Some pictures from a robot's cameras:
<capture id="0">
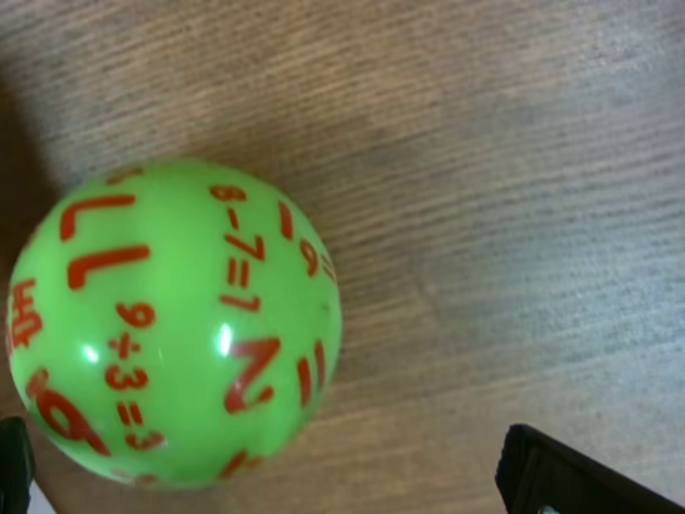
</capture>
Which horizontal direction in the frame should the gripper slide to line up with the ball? Left.
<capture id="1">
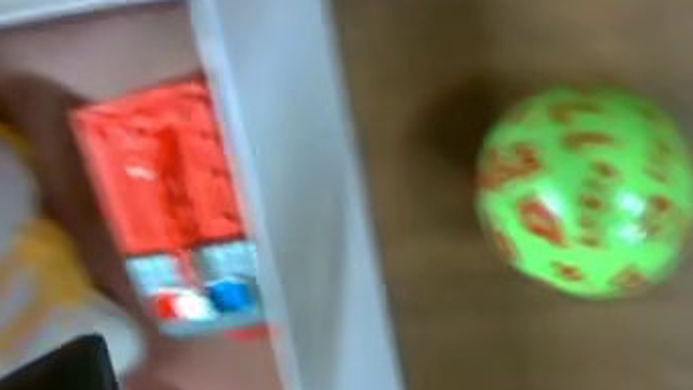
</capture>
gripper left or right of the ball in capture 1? Left.
